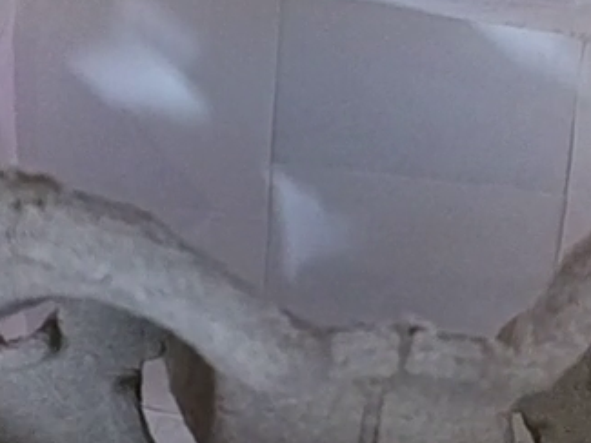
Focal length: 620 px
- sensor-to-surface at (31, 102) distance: 161 mm
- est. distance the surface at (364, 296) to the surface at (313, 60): 61 mm
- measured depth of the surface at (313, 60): 152 mm
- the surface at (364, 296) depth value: 154 mm
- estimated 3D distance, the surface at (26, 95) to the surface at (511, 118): 132 mm
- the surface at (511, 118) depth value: 147 mm
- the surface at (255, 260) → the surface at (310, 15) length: 64 mm
